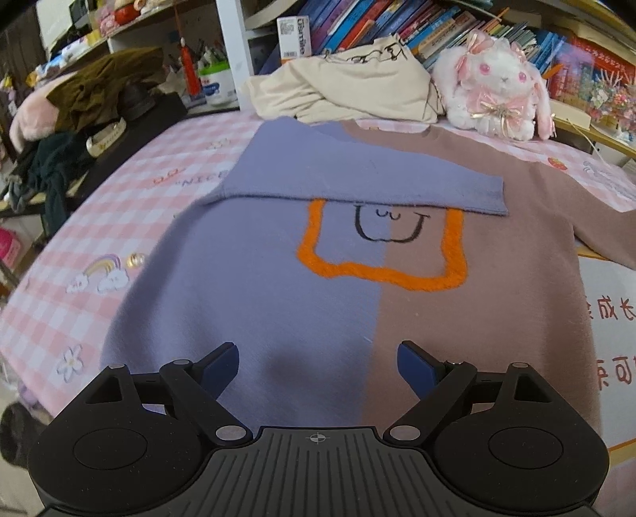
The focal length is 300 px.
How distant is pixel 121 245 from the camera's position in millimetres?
280

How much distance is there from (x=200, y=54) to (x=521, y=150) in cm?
77.8

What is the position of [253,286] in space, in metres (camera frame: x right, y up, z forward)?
(-0.049, -0.009, 0.215)

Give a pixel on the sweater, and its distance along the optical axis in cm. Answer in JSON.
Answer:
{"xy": [357, 286], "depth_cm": 20.4}

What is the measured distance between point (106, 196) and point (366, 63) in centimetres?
48.6

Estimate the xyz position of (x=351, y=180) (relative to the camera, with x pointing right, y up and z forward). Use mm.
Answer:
(33, 96, 291)

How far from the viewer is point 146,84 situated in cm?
50.6

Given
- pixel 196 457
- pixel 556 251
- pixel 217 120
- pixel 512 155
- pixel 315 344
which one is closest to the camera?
pixel 196 457

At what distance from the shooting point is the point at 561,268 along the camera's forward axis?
0.637 feet

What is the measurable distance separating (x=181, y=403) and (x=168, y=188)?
35.4 centimetres

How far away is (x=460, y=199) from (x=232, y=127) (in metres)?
0.403

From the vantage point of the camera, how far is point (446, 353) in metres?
0.165

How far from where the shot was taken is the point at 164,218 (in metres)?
0.301

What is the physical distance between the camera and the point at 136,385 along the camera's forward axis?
3.10 inches

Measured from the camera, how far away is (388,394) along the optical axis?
154mm

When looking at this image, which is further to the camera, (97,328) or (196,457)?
(97,328)

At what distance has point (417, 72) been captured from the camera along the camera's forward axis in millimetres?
395

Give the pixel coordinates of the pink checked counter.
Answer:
(60, 302)

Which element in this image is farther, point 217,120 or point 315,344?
point 217,120
